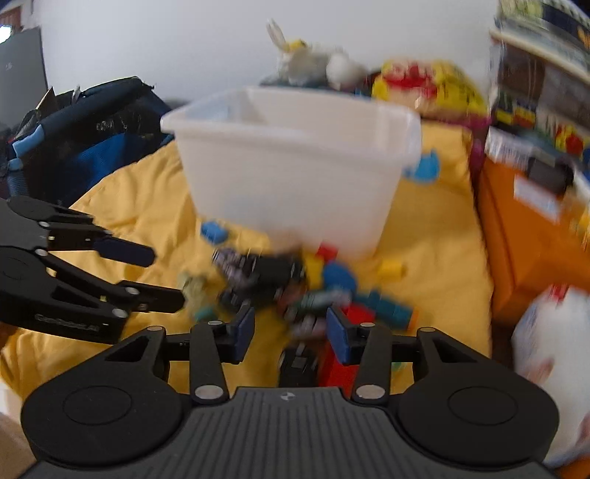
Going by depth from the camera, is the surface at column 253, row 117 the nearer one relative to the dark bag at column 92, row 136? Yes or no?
Yes.
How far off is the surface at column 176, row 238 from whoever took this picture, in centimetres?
That's 30.9 cm.
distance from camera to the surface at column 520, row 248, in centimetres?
21.9 cm, roughly.
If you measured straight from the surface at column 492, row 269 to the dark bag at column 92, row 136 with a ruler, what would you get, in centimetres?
It's about 100.7 cm.
